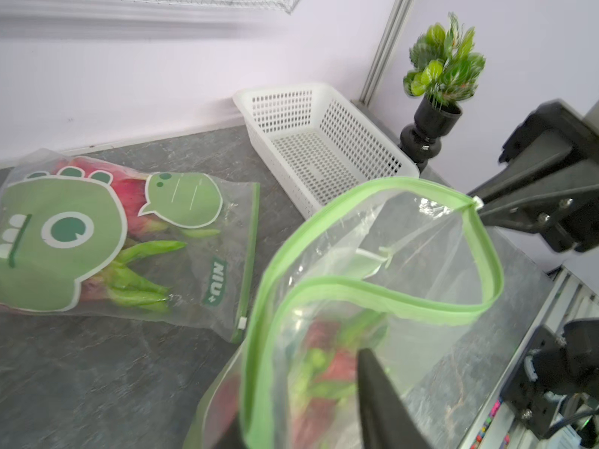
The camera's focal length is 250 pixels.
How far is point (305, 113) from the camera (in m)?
0.65
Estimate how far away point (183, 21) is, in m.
0.46
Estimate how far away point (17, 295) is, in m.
0.27
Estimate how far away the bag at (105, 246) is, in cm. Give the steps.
Real span ≈ 18.6 cm
Edges: (97, 314), (115, 164)
Span in the image = sqrt((115 - 97)^2 + (314 - 164)^2) = 151 px
Distance from the camera = focal length * real span / span in the image = 250 * 18.6 / 151 = 30.8 cm
